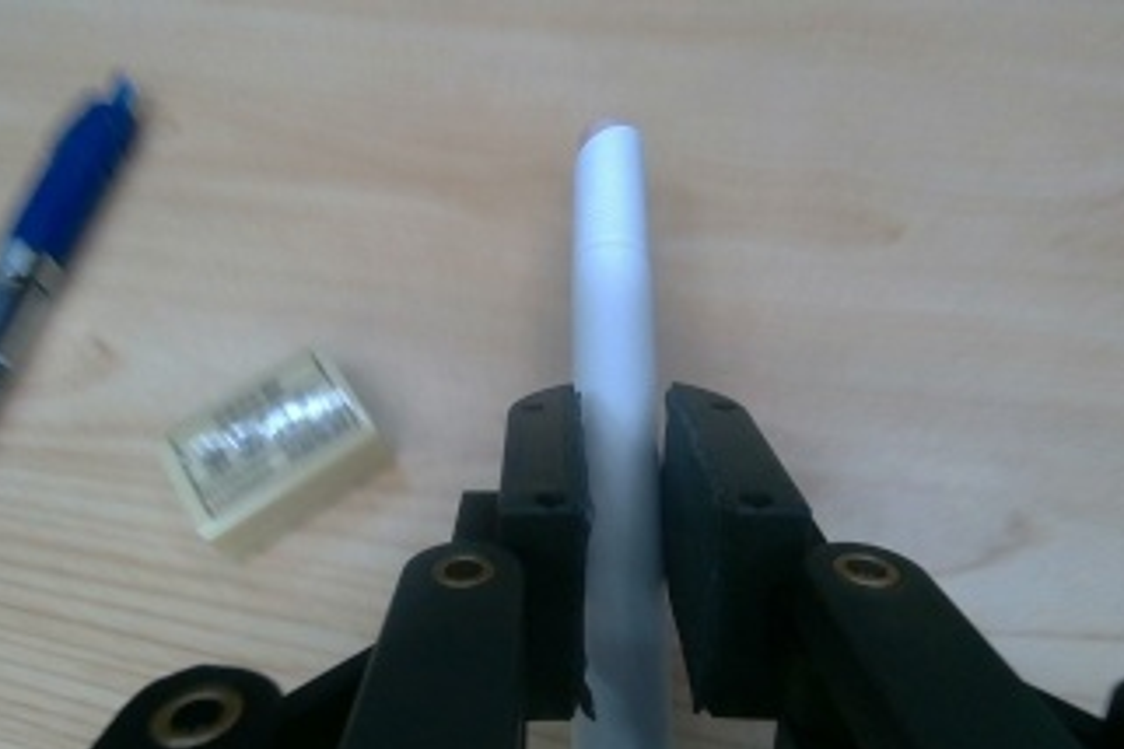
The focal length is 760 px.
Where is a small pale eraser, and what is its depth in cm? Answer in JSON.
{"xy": [281, 446], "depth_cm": 12.4}
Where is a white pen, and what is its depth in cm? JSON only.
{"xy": [621, 743], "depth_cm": 8.6}
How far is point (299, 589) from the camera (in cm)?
12.5
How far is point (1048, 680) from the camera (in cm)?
11.1
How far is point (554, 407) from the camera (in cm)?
10.0
